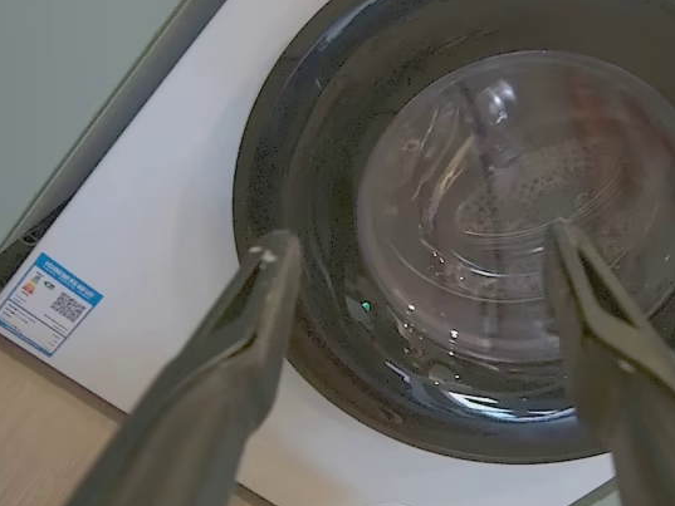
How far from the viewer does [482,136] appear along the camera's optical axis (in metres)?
0.49

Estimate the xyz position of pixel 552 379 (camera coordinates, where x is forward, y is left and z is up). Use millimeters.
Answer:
(570, -200, -120)

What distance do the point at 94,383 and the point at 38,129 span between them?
0.28m

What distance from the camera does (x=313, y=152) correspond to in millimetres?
487

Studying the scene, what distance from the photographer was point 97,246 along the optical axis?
595mm

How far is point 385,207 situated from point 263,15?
0.19 meters

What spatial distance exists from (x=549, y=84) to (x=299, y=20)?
19.8 cm

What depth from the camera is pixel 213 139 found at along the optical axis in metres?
0.51

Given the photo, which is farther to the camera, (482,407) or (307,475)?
(307,475)

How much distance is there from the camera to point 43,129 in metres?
0.55

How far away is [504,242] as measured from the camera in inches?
21.36

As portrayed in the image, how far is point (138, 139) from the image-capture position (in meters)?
0.53

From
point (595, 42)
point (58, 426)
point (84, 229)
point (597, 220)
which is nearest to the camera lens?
point (595, 42)

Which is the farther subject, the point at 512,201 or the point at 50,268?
the point at 50,268

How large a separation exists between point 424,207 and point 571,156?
0.14 m

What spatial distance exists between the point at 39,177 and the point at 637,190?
20.57 inches

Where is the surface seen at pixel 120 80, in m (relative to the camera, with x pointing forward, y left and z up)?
(0.512, 0.174, 0.140)

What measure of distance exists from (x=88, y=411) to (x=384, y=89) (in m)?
0.49

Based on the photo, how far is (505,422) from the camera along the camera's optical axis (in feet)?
1.93

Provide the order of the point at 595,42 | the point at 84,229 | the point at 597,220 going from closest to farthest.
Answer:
the point at 595,42 < the point at 597,220 < the point at 84,229

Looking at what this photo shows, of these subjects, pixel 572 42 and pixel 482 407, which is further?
pixel 482 407

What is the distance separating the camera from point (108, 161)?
544 mm

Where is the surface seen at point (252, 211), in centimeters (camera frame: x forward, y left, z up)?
(50.9, 6.7, 3.4)
